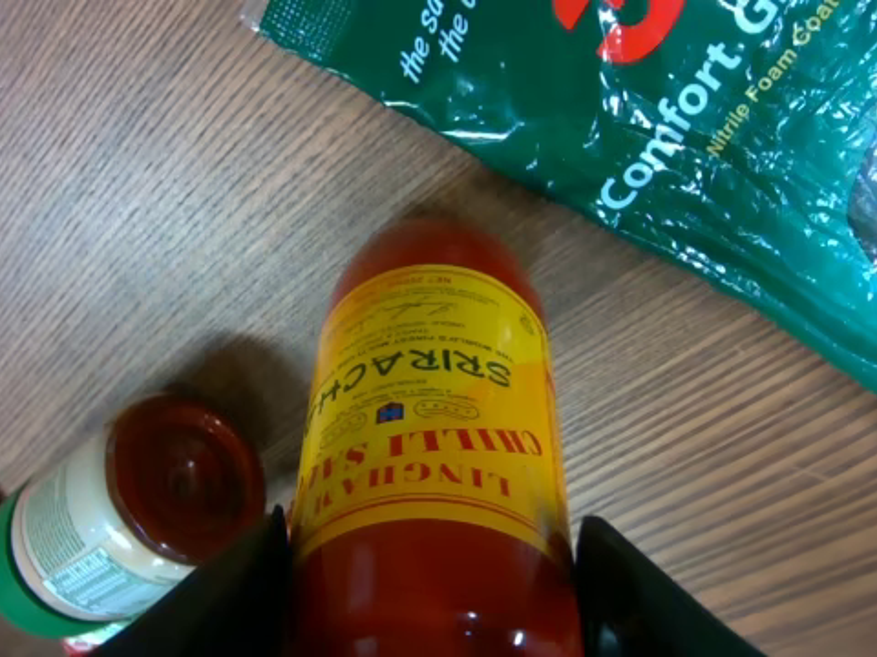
The straight-line distance between the gripper tips and the bag at pixel (777,135) is 132 mm.
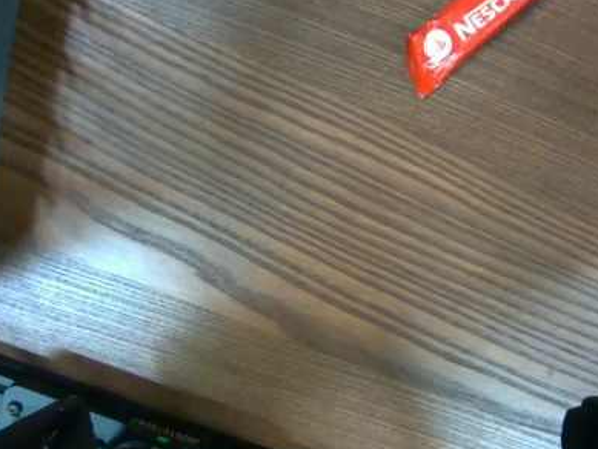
The straight-line distance between the gripper tips and the red Nescafe stick sachet at pixel (474,6) is 245 mm.
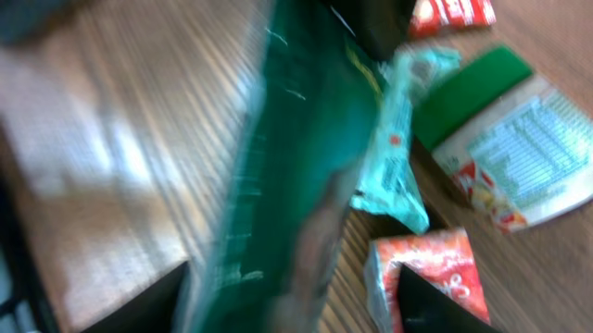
The straight-line distance between the gripper tips and the red sachet at pixel (441,15) is 220 mm.
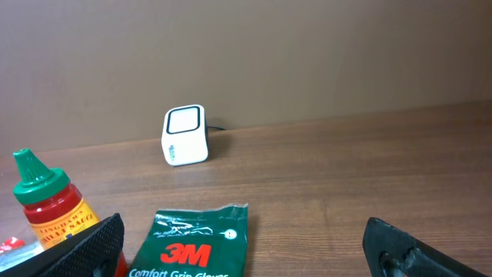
The straight-line distance between the gripper tips and the bag at pixel (194,246) is 236 mm.
